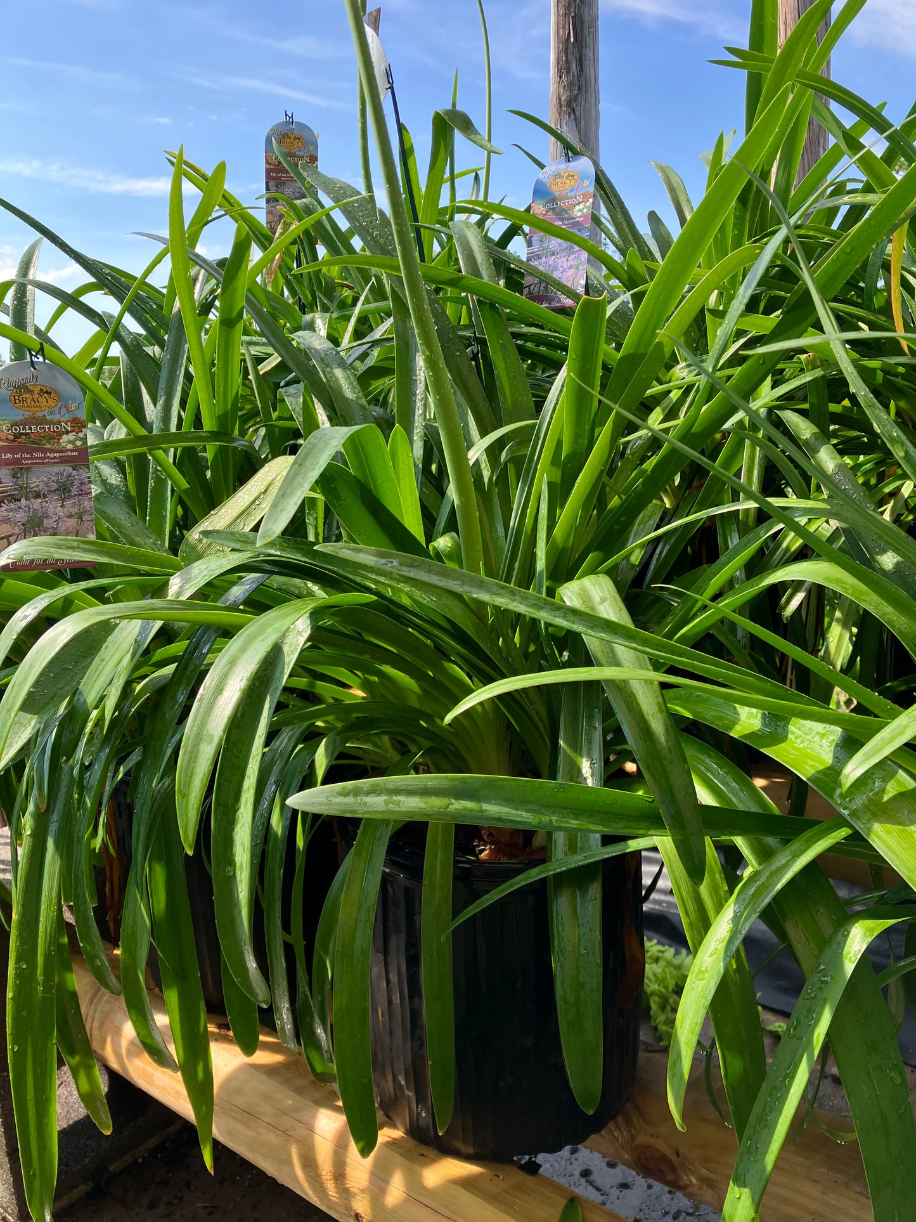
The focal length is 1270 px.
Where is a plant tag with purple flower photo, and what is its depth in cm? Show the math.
Location: (570, 217)
Edges: (549, 308), (570, 156)
Apparent size = sqrt((570 - 549)^2 + (308 - 156)^2) = 153 px
Real size: about 15.6 cm
Distance = focal length * real size / apparent size = 1270 * 15.6 / 153 = 129.5 cm
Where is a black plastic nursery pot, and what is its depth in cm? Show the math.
Location: (501, 1011)
Edges: (496, 864), (503, 1160)
Apparent size = sqrt((503 - 496)^2 + (1160 - 864)^2) = 296 px
Real size: about 25.0 cm
Distance = focal length * real size / apparent size = 1270 * 25.0 / 296 = 107.3 cm
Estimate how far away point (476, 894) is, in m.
1.021
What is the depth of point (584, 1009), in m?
0.895
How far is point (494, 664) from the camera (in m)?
1.015
